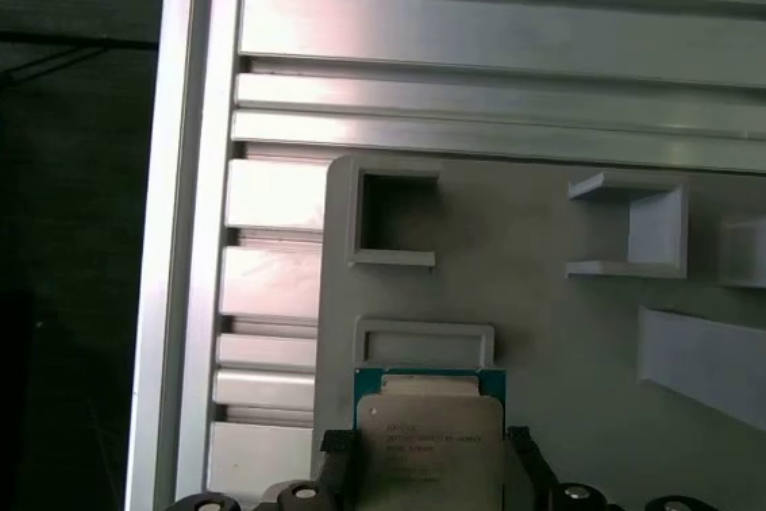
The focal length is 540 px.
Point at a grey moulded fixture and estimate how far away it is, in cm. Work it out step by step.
Location: (653, 200)
Endpoints: (626, 276), (628, 172)
Size in pixels = √((628 - 626)² + (276 - 172)²) = 104 px
Physical size ≈ 3.9 cm
Depth = focal length × physical size / size in pixels = 540 × 3.9 / 104 = 20.2 cm
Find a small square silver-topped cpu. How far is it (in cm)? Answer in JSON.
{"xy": [431, 445], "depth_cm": 15.2}
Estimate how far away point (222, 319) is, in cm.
24.6
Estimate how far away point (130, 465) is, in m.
0.240
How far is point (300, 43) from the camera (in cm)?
24.7
